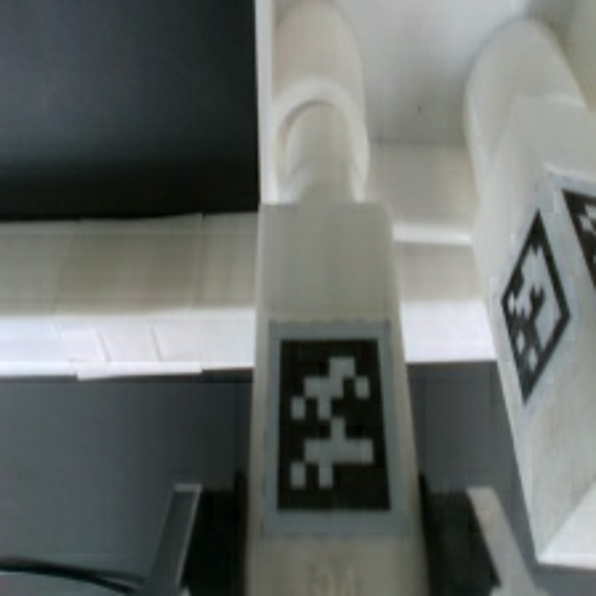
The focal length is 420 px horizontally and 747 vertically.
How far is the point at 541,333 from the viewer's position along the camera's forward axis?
4.25 inches

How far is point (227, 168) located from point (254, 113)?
0.02 m

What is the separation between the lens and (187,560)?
7.1cm

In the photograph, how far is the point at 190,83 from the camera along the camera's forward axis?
0.15 m

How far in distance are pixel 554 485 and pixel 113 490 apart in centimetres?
25.1

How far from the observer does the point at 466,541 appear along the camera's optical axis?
72 millimetres

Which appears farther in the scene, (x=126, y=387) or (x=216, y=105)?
(x=126, y=387)

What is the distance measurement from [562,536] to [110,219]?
0.549ft

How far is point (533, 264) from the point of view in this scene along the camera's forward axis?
112mm

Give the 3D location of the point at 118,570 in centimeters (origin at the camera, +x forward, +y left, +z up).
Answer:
(31.2, 13.6, -11.5)

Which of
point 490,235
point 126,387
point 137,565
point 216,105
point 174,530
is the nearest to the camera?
point 174,530

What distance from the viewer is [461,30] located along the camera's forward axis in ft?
0.46

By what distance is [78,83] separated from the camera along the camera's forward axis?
0.15 metres

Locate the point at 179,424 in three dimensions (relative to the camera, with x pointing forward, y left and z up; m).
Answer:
(0.238, 0.069, -0.042)

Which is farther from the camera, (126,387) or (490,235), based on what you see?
(126,387)

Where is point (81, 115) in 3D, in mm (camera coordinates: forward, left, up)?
(155, 81, 37)

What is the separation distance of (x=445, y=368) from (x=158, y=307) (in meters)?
0.14

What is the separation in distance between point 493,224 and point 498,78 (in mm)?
28

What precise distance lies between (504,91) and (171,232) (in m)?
0.12

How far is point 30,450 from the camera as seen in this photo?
0.815 ft

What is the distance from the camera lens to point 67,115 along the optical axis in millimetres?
155

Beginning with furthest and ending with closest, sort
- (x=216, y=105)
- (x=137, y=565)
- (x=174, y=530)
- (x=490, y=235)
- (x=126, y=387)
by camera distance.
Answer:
(x=137, y=565) → (x=126, y=387) → (x=216, y=105) → (x=490, y=235) → (x=174, y=530)

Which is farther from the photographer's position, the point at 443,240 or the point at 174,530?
the point at 443,240
